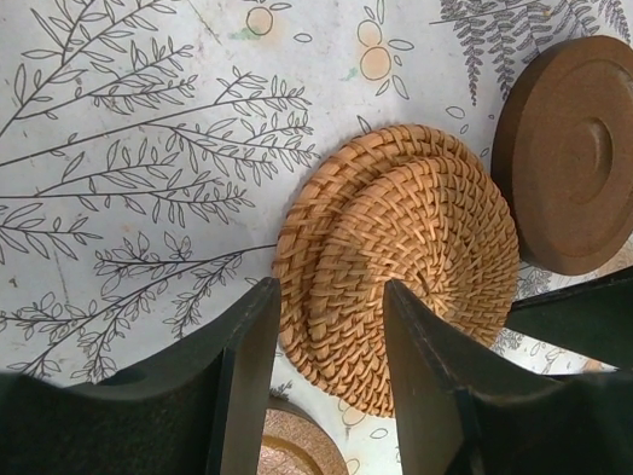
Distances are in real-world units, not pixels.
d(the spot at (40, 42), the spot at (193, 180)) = 50 millimeters
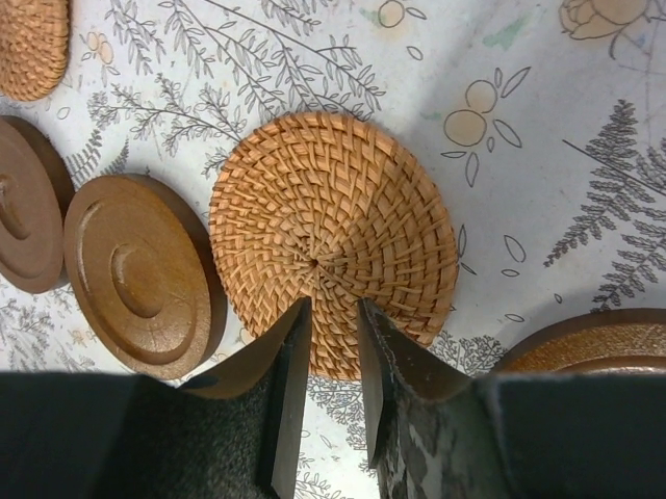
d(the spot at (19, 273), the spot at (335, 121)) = 247 millimeters
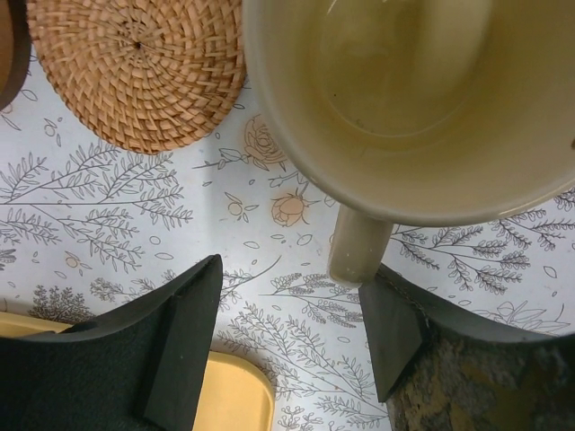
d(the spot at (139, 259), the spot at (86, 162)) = 64 millimeters
